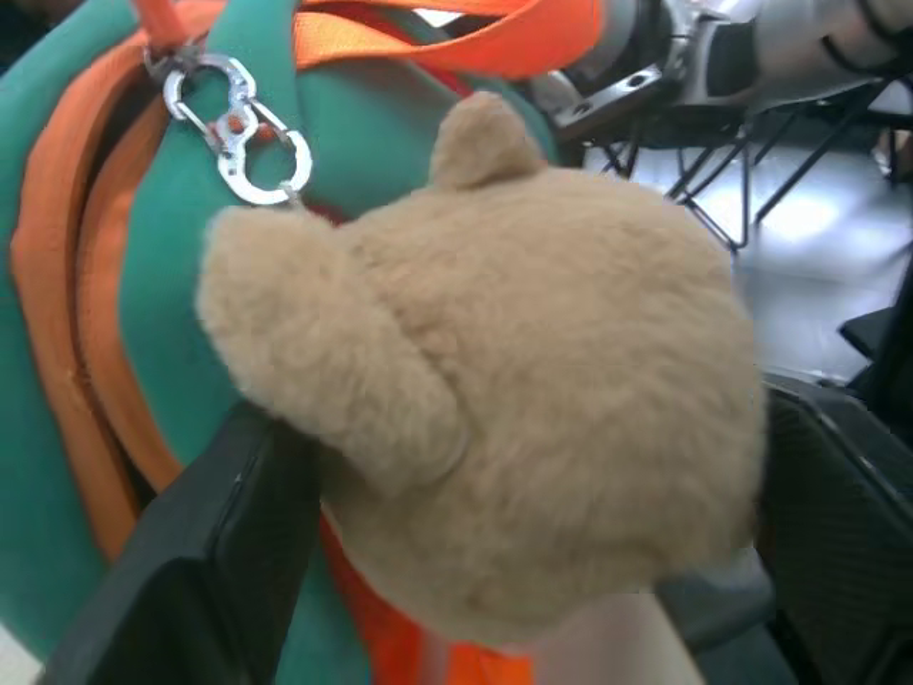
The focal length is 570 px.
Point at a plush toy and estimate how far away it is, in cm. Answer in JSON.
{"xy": [544, 414], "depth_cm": 6.8}
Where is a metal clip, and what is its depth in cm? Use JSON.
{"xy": [236, 122], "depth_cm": 10.7}
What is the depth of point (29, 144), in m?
0.10
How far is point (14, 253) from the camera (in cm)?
10.0
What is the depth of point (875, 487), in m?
0.06
